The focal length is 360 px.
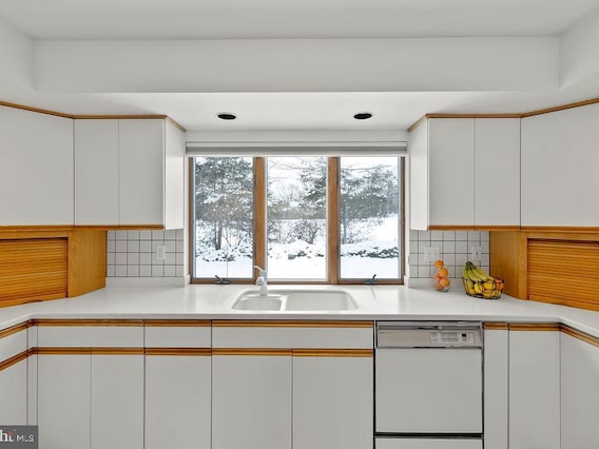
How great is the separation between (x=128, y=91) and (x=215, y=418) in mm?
1796

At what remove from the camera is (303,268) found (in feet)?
9.19

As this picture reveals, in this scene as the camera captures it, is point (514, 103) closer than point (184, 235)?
Yes

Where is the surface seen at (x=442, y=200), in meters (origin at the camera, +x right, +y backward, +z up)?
(0.90, -2.25, 0.15)

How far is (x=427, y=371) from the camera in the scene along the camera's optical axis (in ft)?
6.24

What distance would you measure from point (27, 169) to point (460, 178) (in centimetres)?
259

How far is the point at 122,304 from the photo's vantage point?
6.99ft

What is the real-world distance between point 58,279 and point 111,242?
1.53ft

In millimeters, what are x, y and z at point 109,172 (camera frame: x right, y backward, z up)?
(-1213, -2285, 333)

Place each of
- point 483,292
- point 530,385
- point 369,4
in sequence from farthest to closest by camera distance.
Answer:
point 483,292, point 530,385, point 369,4

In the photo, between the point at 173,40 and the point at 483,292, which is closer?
the point at 173,40

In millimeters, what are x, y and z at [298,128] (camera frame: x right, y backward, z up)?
(-3, -2547, 689)

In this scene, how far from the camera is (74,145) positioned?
7.46ft

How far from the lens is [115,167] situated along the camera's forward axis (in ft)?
7.51

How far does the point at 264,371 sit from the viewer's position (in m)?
1.92

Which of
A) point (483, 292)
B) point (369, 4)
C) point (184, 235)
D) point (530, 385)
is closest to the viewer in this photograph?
point (369, 4)

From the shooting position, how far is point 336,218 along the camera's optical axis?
2.78 meters

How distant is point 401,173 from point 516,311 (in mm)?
1247

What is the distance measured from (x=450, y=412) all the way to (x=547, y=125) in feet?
5.66

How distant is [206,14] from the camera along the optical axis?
1.65 meters

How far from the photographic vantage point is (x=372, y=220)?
2788 millimetres

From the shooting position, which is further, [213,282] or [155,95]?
[213,282]

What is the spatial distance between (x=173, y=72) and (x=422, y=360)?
6.60 feet
